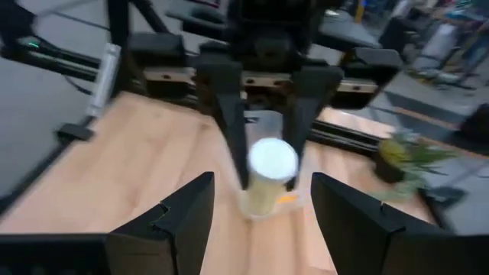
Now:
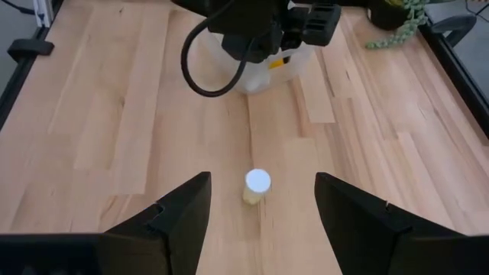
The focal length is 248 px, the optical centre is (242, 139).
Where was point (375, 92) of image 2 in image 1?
hidden
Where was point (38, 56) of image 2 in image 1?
[75, 141]
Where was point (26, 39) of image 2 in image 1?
[73, 124]
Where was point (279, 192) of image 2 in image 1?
out of view
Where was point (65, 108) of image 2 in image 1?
[79, 196]
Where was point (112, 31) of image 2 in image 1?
[147, 132]
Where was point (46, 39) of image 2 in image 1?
[92, 127]
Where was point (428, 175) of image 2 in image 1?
out of view
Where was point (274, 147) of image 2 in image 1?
out of view
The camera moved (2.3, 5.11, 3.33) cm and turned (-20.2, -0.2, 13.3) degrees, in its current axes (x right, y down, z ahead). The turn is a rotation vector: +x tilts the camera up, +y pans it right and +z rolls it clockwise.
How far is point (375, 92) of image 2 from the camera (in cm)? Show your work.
In image 1: hidden, so can't triangulate
Depth by eye ≈ 42.1 cm
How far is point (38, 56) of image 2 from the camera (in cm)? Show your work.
In image 1: (75, 141)
Lens distortion: small
Corrected for the turn = (75, 141) rotated by (20.2, 0.2, -13.3) degrees = (66, 92)
Disparity in y = 92 - 56 = 36 px
Pixels from centre = 92 - 139 = -47 px
Depth = (focal length * move down - pixels from centre * move ahead) / disparity = (248 * 5.11 - (-47) * 3.33) / 36 = (1267.28 - (-156.51)) / 36 = 1423.79 / 36 = 39.5 cm
